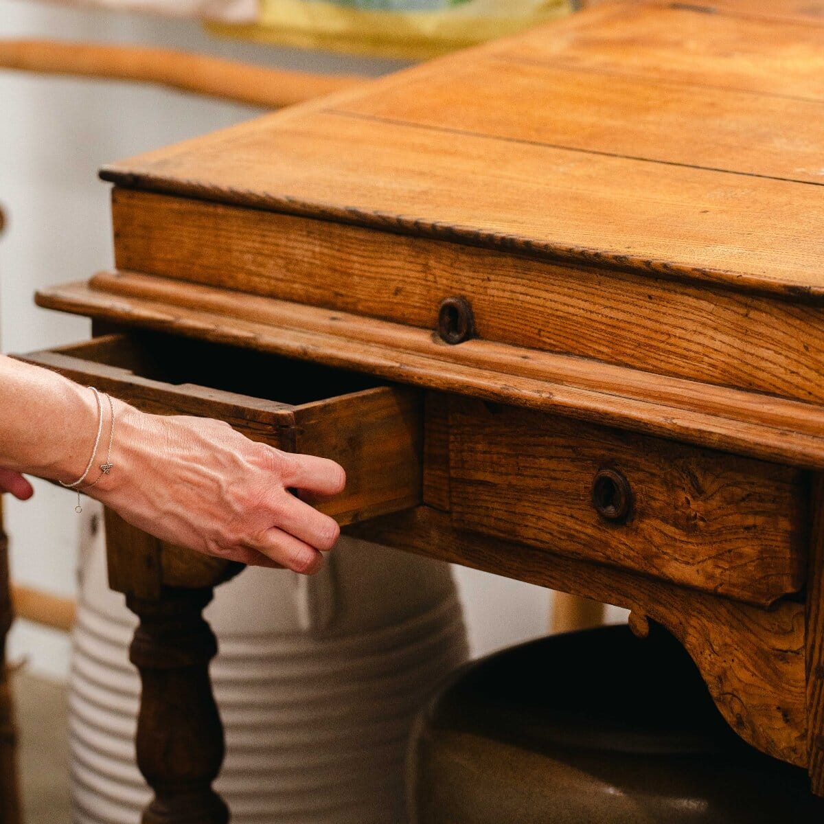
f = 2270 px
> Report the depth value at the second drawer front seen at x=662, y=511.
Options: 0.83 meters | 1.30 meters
1.30 meters
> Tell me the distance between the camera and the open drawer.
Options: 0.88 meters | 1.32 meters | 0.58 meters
1.32 meters
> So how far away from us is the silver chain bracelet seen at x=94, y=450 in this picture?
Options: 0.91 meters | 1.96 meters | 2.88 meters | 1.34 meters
1.34 meters
